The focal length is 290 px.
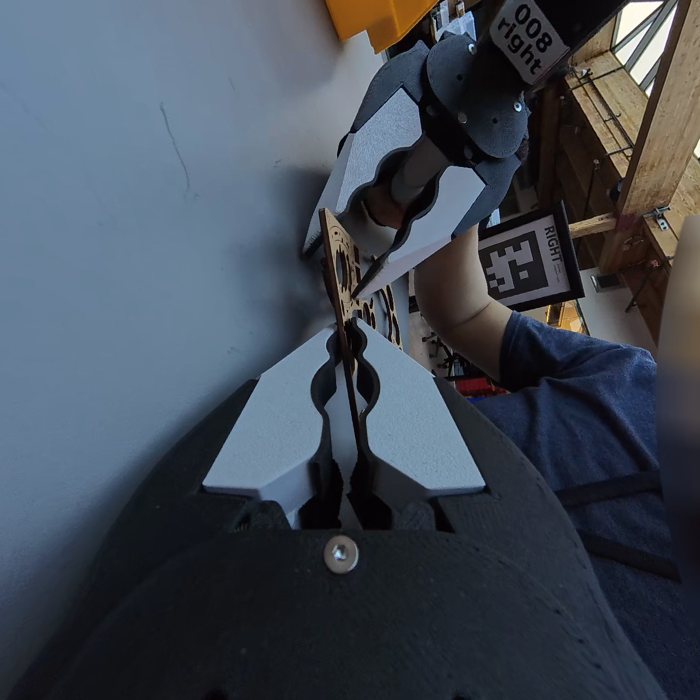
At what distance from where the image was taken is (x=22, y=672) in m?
0.052

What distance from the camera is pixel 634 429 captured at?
11.52 inches

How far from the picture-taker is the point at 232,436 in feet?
0.250

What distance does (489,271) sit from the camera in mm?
824

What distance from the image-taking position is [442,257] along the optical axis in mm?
340

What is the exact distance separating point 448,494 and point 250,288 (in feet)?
0.324

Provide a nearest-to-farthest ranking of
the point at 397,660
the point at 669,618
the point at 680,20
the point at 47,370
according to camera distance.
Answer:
the point at 397,660
the point at 47,370
the point at 669,618
the point at 680,20

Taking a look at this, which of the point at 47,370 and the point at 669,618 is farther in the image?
the point at 669,618

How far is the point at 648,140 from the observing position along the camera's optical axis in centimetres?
347.3

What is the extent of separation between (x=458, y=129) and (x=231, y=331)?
6.55 inches

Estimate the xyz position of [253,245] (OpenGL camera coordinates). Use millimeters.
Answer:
(-40, 44, -123)

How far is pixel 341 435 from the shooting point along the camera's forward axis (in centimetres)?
16.7

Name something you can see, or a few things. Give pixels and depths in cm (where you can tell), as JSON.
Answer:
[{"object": "yellow bin", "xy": [378, 19], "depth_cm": 24.1}, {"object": "sheet", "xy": [342, 265]}]

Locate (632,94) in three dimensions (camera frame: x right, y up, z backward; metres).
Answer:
(4.367, 3.961, -4.548)

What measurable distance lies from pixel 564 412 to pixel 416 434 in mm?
334

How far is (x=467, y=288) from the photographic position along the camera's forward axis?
370 millimetres

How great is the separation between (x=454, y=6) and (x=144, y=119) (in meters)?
7.179

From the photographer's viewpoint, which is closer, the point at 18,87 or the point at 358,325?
the point at 18,87
